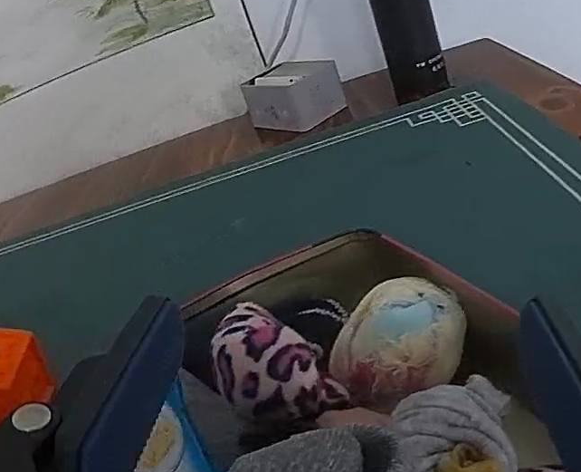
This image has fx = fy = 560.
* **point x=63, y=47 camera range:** 0.725m.
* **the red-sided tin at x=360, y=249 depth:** 0.301m.
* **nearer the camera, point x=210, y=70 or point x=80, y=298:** Point x=80, y=298.
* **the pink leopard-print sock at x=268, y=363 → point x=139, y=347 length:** 0.112m.
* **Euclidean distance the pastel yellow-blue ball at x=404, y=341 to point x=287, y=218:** 0.254m.
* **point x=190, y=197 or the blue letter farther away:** Not in frame.
